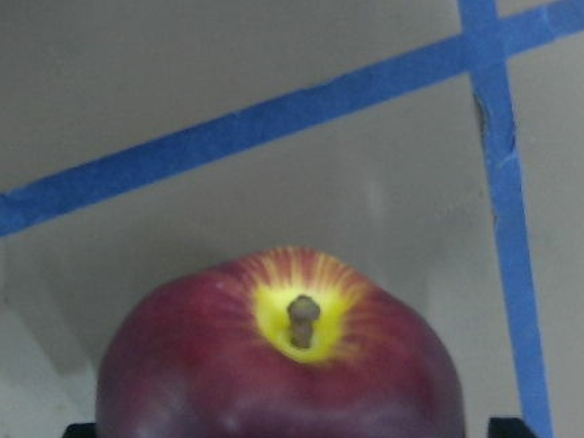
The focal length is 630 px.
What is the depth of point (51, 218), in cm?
14.8
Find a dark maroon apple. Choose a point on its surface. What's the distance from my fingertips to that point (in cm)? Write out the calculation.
Where the fingertips would meet: pixel (290, 434), depth ≈ 16.0 cm
Dark maroon apple: pixel (282, 401), depth ≈ 12.0 cm
Ahead = object depth - fingertip depth = 12.0 - 16.0 = -4.0 cm
Right of the fingertips ≈ -0.5 cm
Down from the fingertips ≈ -2.1 cm
Distance = √(ahead² + right² + down²) = √((-4.0)² + (-0.5)² + (-2.1)²) = 4.5 cm
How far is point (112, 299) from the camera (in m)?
0.158
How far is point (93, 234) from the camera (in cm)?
15.1
